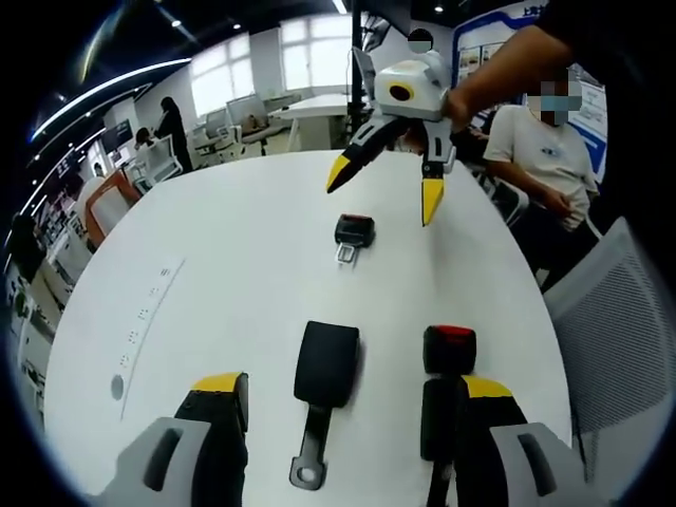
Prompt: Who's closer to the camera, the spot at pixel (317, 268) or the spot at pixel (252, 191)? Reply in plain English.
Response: Depth-wise, of the spot at pixel (317, 268) and the spot at pixel (252, 191), the nearer is the spot at pixel (317, 268).

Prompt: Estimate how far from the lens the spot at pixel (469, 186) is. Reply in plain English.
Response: The image puts the spot at pixel (469, 186) at a depth of 43.4 cm.

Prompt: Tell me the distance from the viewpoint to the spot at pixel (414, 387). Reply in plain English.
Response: The scene depth at the spot at pixel (414, 387) is 18.5 cm.

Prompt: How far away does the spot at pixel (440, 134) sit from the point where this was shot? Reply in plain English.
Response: The spot at pixel (440, 134) is at a depth of 19.7 cm.

